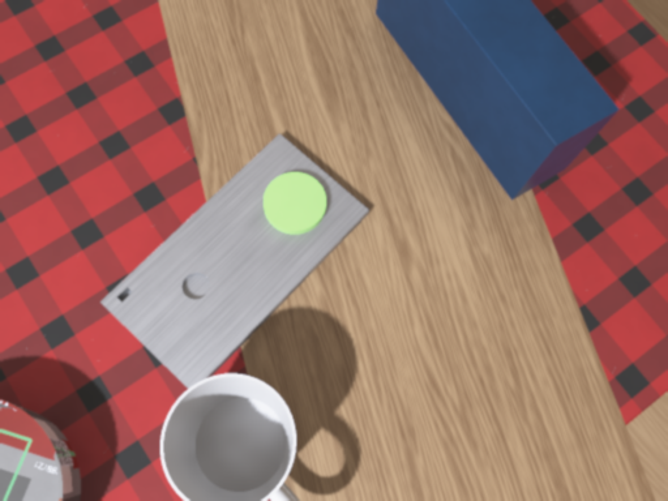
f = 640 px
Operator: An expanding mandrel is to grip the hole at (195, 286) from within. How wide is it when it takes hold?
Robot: 0.8 in
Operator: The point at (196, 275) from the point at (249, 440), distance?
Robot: 5.0 in
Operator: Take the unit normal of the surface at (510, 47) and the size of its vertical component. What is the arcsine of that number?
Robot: 90 degrees
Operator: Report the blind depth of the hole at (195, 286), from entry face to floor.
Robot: 0.2 in
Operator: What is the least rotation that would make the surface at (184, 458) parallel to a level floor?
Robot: 83 degrees
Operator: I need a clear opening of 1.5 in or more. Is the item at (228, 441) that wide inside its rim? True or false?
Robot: True
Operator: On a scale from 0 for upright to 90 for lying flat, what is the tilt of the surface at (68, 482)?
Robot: 3 degrees
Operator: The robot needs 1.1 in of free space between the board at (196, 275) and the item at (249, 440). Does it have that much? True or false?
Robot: False
